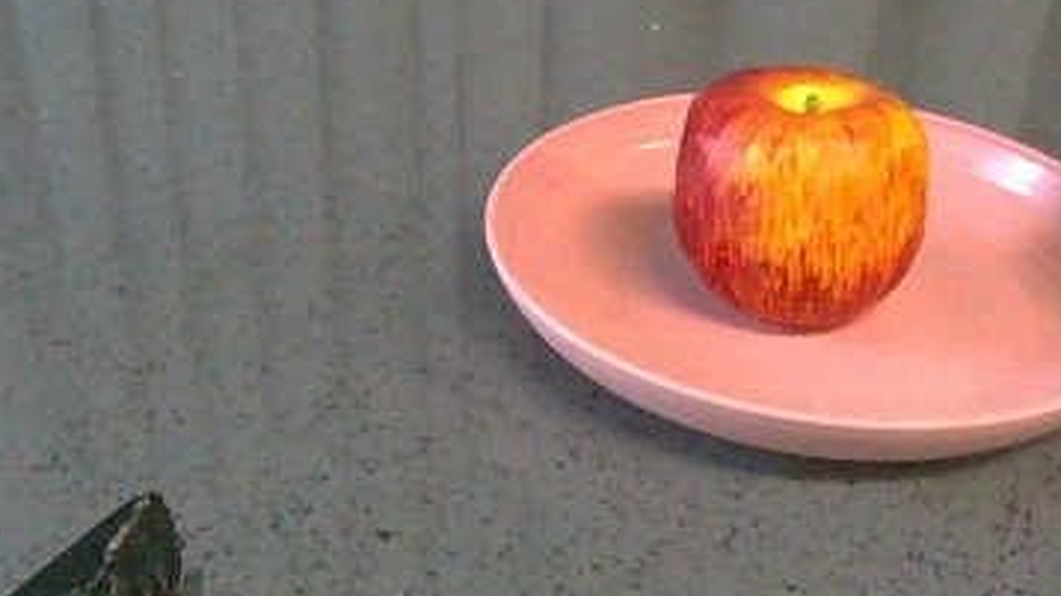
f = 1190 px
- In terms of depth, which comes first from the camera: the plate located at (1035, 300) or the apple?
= apple
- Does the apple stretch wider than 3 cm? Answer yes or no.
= yes
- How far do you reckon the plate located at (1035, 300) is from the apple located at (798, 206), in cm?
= 10
